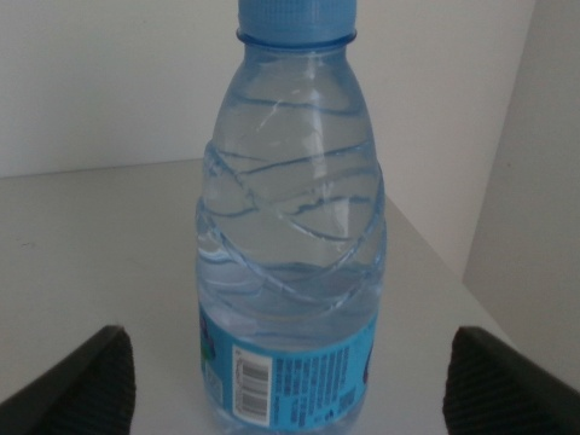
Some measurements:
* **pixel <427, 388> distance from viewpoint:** 24.2 centimetres
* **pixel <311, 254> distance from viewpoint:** 16.3 centimetres
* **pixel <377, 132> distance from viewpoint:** 43.6 centimetres
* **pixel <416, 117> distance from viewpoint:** 44.0 centimetres
